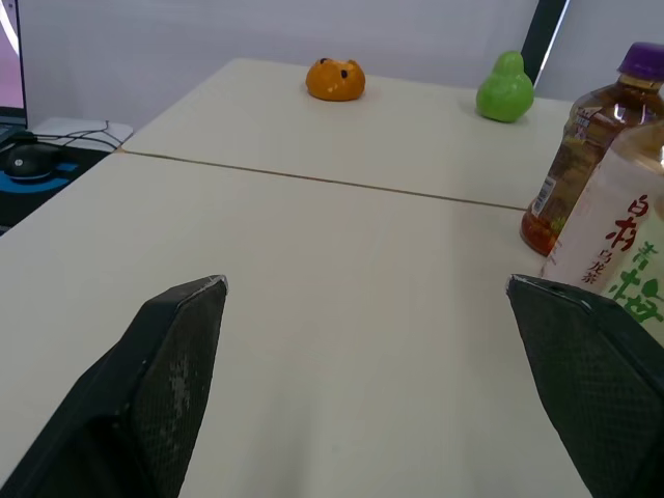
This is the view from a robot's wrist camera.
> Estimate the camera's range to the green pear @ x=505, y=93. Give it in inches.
21in.
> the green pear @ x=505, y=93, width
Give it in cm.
7cm.
